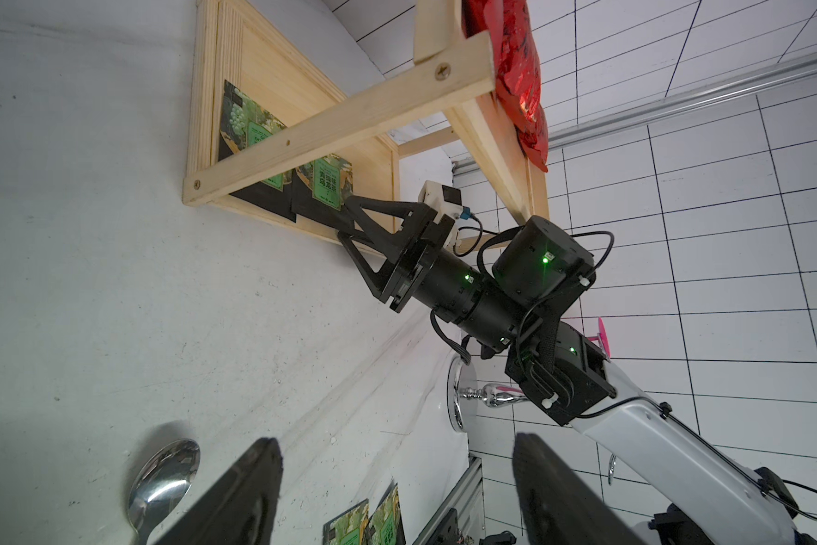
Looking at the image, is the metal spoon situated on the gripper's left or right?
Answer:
left
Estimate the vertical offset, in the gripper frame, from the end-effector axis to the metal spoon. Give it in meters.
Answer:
down: 0.106
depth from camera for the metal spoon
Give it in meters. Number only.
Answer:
0.194
